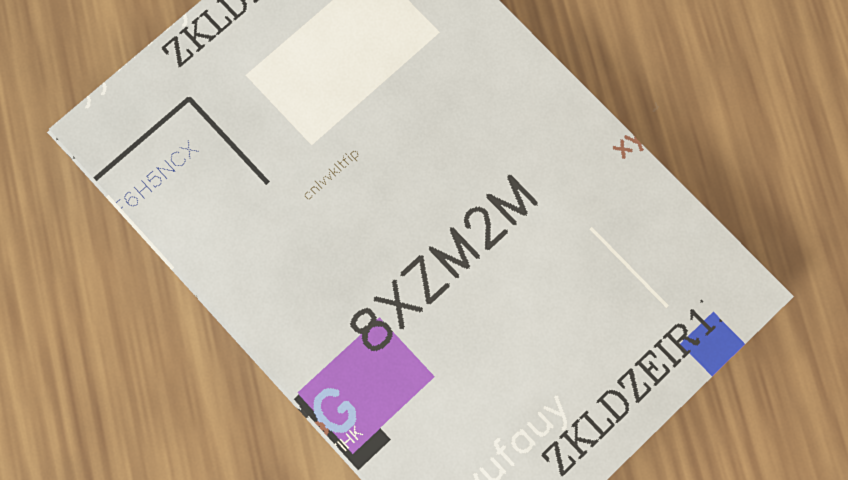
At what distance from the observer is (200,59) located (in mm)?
342

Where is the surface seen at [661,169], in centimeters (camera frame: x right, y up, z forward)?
(6.8, 2.0, 33.7)

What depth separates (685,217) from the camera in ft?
1.098

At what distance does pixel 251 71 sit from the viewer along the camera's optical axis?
0.341m

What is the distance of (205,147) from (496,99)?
0.085 meters

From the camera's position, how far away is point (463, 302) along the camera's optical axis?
0.329 m

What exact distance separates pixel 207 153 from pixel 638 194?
0.123 m

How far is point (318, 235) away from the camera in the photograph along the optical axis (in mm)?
332

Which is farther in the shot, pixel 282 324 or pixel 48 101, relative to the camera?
pixel 48 101

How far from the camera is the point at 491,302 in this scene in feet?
1.080

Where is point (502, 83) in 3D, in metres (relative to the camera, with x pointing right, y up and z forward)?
(0.023, 0.045, 0.341)

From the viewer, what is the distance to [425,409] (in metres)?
0.323

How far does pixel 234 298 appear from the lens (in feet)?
1.077

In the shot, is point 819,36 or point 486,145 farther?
point 819,36

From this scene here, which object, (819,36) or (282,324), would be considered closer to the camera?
(282,324)

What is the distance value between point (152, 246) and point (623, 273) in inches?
5.23

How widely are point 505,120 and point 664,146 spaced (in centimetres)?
5.1

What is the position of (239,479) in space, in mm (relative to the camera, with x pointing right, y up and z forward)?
(-52, -68, 334)

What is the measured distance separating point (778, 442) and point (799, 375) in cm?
2.0

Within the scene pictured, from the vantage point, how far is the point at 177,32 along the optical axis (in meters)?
0.343

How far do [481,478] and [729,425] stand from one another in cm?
7.5
